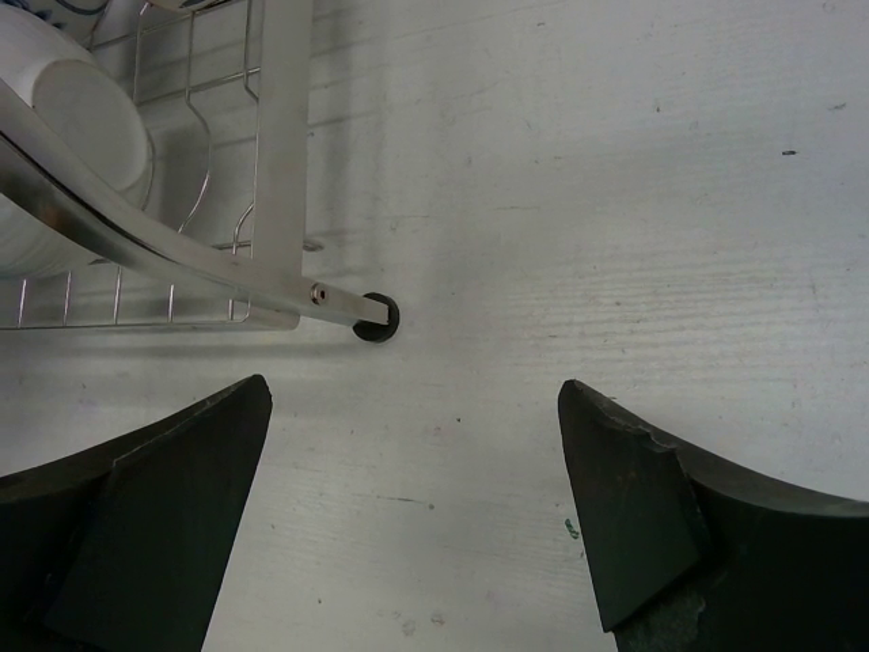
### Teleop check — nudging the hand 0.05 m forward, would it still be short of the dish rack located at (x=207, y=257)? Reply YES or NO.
NO

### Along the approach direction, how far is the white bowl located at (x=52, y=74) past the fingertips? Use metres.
0.126 m

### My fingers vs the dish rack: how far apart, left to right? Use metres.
0.058 m to the left

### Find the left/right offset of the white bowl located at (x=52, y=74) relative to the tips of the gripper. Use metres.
0.144 m to the left

